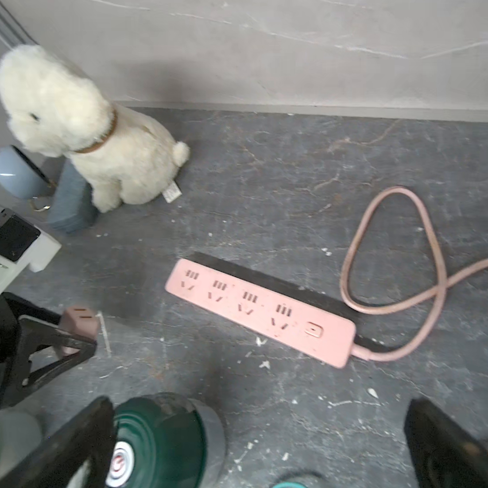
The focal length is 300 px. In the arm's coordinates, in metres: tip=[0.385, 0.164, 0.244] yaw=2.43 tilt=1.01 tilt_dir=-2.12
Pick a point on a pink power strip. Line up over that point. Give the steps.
Pink power strip: at (318, 333)
Going straight down, the gripper lands at: (328, 422)
Gap right in the picture ≈ -0.001 m
Gap up in the picture ≈ 0.072 m
Picture right, in the arm's axes = (cos(yaw), sin(yaw)) = (cos(2.43), sin(2.43)) = (-0.757, 0.653)
Picture up, in the arm's axes = (-sin(yaw), cos(yaw)) = (-0.653, -0.757)
Move = gap right · picture right + gap up · picture up = -0.001 · (-0.757, 0.653) + 0.072 · (-0.653, -0.757) = (-0.046, -0.055) m
Goal = tip + move = (0.385, 0.164) + (-0.046, -0.055) = (0.339, 0.109) m
Distance to move = √((-0.046)² + (-0.055)²) = 0.072 m
Already lined up (within 0.02 m)? 0.072 ≥ 0.02, so no
